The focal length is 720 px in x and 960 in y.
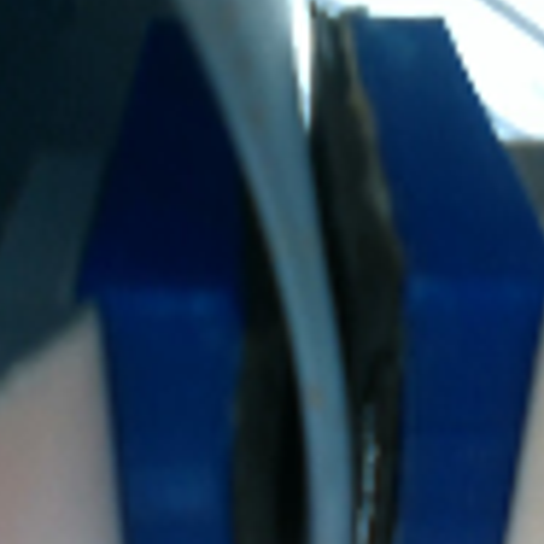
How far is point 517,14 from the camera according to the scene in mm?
315

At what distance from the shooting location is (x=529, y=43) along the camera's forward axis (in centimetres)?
31.8

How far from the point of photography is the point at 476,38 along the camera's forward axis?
31.7 centimetres

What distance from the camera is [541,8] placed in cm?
31.4
